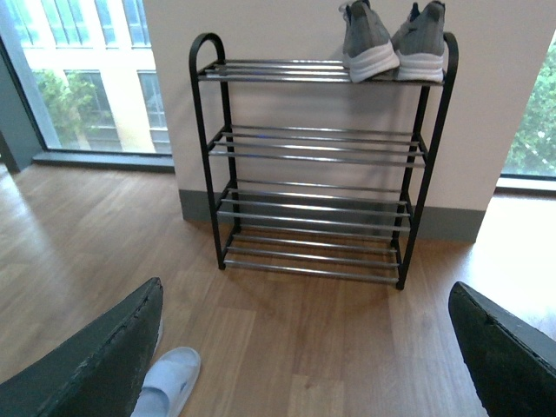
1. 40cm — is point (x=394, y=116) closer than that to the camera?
Nope.
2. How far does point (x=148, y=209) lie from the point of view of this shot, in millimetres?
About 1160mm.
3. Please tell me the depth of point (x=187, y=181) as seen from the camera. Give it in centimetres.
About 104.0cm.
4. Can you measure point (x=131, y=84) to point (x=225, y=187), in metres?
About 0.717m.
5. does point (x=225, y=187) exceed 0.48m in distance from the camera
Yep.
